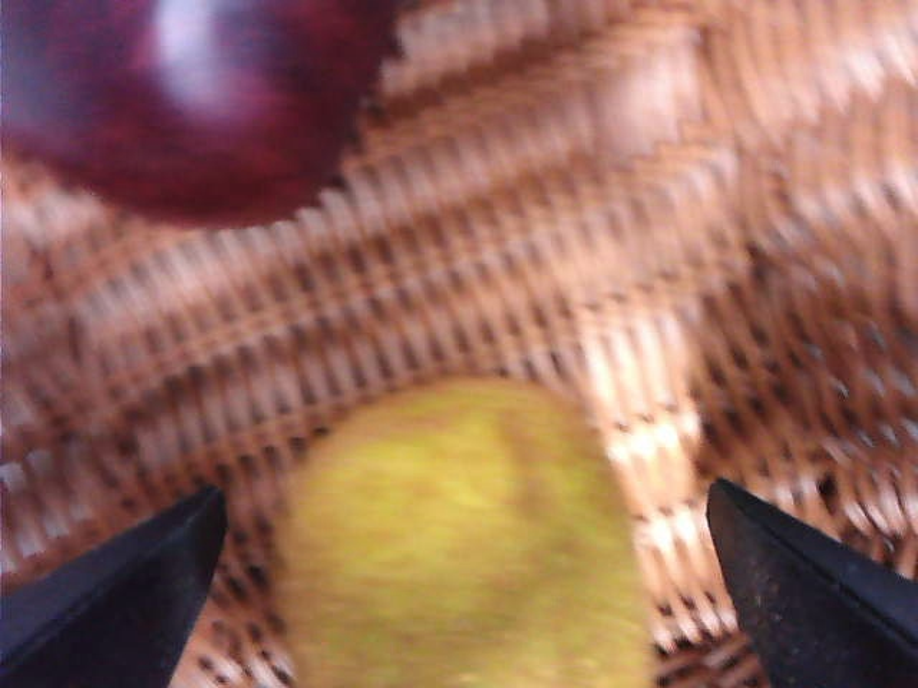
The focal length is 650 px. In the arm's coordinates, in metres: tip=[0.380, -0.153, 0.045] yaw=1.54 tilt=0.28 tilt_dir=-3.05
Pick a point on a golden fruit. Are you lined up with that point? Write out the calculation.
Golden fruit: pixel (466, 538)
Spot straight below the gripper: (475, 500)
Gap right in the image: about 0.000 m
Gap up in the image: about 0.007 m (measured parallel to the ground, though from here the point appears below the landing spot)
Image right, in the arm's axes = (cos(yaw), sin(yaw)) = (cos(1.54), sin(1.54)) = (0.031, 1.000)
Image up, in the arm's axes = (-sin(yaw), cos(yaw)) = (-1.000, 0.031)
Move = gap right * image right + gap up * image up = 0.000 * (0.031, 1.000) + 0.007 * (-1.000, 0.031) = (-0.007, 0.000) m
Target = tip + move = (0.380, -0.153) + (-0.007, 0.000) = (0.373, -0.153) m
Distance to move = sqrt((-0.007)^2 + 0.000^2) = 0.007 m
Lined up (within 0.02 m)? 0.007 < 0.02, so yes
